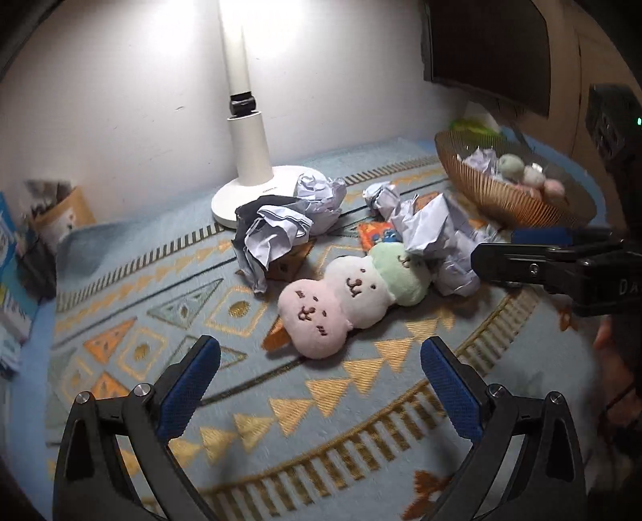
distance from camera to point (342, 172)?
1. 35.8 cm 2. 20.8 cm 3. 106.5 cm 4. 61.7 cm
1
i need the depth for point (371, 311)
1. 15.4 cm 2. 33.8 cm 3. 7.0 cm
1
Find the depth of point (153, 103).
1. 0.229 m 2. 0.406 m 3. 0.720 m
1
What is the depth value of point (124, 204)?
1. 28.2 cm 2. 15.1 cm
1
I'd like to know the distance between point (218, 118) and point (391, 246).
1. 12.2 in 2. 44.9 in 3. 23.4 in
1
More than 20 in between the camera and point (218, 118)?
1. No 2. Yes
1
